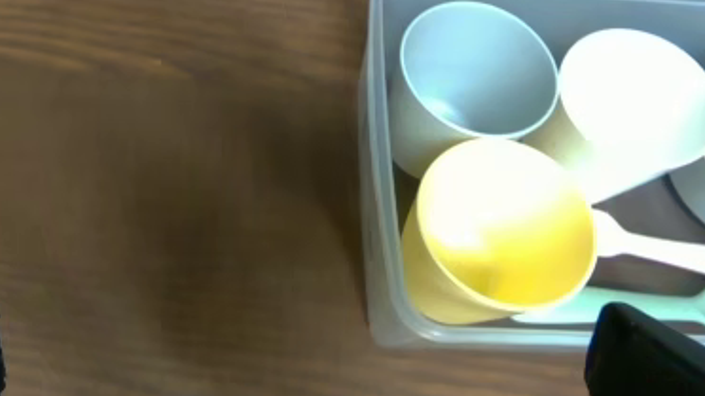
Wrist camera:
forward gap from fingertips along the gripper's pointing direction to the container located at (381, 158) - 6 inches
the yellow cup located at (501, 228) offset from gripper (L/R) - 4 inches right
the yellow cup located at (501, 228) forward distance from tips along the gripper's pointing direction - 7 inches
the container located at (381, 158) L/R of the fingertips - right
